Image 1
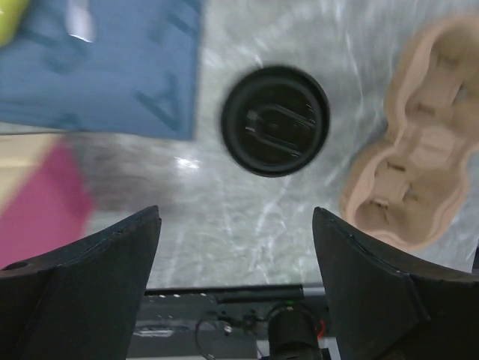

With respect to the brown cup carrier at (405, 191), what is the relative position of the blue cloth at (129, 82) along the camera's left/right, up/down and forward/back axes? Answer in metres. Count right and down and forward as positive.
[-0.298, -0.116, -0.010]
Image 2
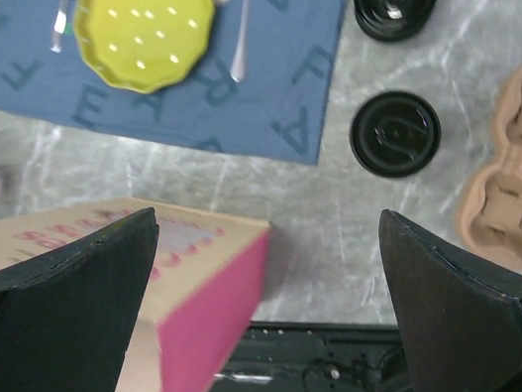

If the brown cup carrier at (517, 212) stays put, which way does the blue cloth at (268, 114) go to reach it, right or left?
right
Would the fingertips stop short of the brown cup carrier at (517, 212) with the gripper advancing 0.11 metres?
Yes
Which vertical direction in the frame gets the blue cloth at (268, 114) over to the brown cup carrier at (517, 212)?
down
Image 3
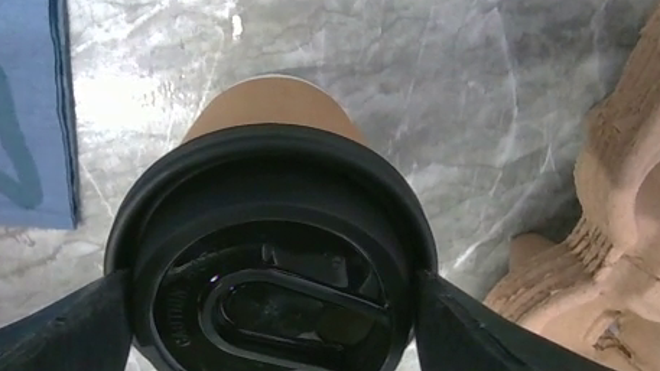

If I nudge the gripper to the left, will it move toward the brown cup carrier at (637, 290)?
No
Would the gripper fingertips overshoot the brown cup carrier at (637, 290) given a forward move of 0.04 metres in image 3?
Yes
